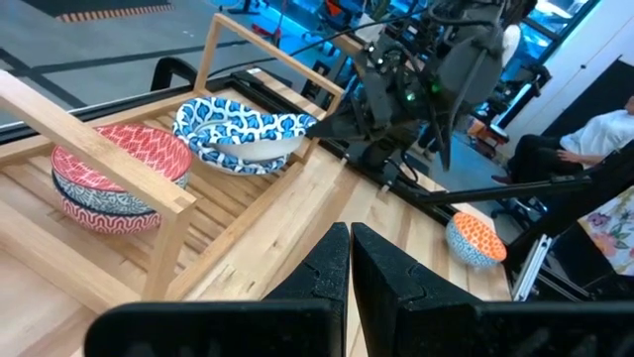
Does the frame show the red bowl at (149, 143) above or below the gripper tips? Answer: above
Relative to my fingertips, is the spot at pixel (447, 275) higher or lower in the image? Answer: lower
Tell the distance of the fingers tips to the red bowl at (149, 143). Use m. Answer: 0.339
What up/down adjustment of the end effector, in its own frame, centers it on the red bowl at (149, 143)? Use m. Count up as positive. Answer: -0.029
